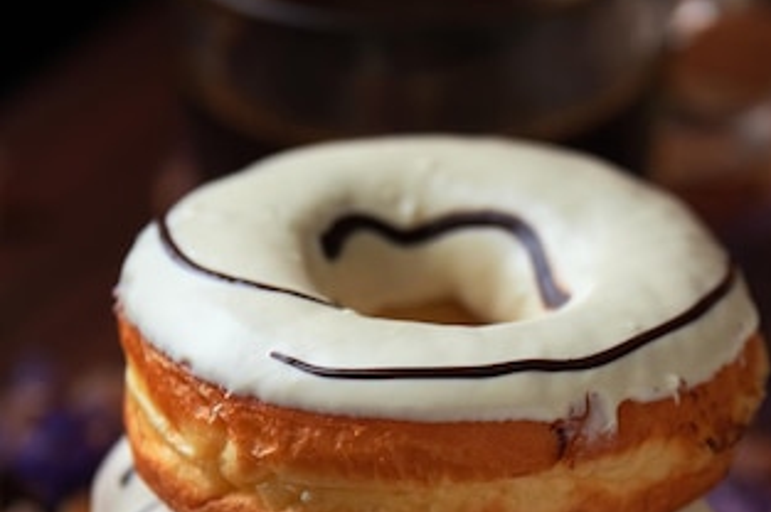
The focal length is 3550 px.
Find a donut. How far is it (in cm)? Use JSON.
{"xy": [432, 353], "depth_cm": 47.7}
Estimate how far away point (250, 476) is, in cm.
47.9
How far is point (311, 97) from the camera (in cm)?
62.9
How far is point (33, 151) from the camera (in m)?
0.727
